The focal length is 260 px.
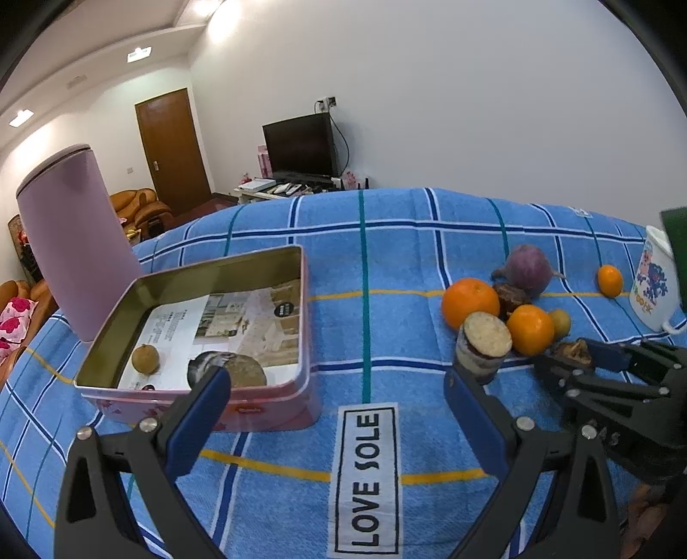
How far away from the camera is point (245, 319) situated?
23.4 cm

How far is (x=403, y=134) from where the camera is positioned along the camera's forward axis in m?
1.210

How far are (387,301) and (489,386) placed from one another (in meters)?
0.113

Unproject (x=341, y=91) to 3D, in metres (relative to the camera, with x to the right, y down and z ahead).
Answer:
(0.033, -1.276, 1.300)

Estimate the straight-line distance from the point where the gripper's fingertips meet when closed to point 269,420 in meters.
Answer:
0.056

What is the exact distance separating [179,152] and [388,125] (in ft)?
11.604

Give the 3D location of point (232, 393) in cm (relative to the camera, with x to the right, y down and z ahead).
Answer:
(-5.4, 5.1, 12.2)

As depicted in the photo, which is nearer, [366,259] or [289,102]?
[366,259]

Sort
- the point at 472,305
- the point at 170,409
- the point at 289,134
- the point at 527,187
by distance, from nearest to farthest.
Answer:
the point at 170,409 < the point at 472,305 < the point at 527,187 < the point at 289,134

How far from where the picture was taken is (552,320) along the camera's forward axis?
152 millimetres

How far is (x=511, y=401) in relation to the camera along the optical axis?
0.136 meters

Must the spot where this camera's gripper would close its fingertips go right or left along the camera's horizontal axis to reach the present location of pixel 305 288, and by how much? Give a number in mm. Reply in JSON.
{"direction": "left", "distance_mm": 23}

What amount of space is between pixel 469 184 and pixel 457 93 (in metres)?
0.474

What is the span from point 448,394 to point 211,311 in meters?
0.228

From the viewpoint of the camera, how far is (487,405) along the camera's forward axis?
0.243ft

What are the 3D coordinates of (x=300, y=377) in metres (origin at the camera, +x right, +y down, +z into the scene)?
(-0.018, 0.042, 0.129)

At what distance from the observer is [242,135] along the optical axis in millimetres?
2356

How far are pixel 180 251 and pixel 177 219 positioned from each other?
12.724 ft

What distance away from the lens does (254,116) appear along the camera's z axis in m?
2.037

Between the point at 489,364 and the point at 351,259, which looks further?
the point at 351,259

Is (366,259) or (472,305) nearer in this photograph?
(472,305)

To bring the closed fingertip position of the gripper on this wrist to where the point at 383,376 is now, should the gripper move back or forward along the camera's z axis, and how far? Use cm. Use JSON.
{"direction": "forward", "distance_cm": 3.7}

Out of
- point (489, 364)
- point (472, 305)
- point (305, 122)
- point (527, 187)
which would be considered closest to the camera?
point (489, 364)

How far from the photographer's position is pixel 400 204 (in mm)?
270

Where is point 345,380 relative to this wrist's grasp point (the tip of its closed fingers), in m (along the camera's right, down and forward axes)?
(0.006, 0.024, 0.042)

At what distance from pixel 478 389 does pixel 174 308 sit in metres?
0.293

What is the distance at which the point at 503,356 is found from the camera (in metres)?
0.136
